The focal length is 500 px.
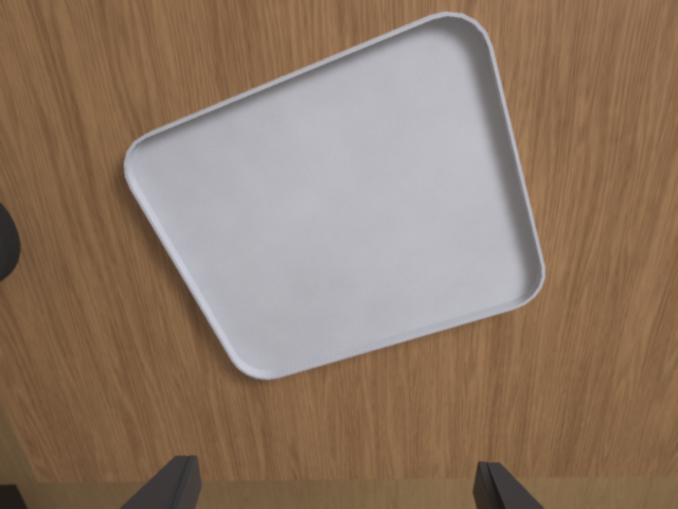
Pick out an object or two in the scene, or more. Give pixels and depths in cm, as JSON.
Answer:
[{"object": "tray", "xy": [348, 200], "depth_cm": 33.2}]

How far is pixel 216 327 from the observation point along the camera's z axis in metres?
0.374

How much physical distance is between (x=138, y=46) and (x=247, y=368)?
23.7 centimetres

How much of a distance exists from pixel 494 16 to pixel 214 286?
0.252 meters

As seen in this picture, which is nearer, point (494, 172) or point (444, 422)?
point (494, 172)

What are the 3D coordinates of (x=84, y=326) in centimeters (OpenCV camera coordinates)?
(-19.7, 5.5, 38.8)

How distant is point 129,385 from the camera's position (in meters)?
0.413

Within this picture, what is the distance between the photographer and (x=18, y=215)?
0.349 metres

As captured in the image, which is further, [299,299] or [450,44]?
[299,299]

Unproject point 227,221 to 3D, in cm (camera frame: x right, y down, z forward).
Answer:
(-7.6, -2.3, 34.2)

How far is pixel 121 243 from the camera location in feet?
1.166

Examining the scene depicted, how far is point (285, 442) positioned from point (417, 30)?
1.113 feet

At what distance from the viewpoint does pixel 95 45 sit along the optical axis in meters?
0.298

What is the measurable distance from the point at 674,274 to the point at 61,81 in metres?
0.424

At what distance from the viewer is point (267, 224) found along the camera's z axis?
342 mm

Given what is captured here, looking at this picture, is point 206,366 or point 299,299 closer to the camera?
point 299,299

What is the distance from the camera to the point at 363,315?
1.218ft

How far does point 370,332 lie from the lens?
37.8 cm
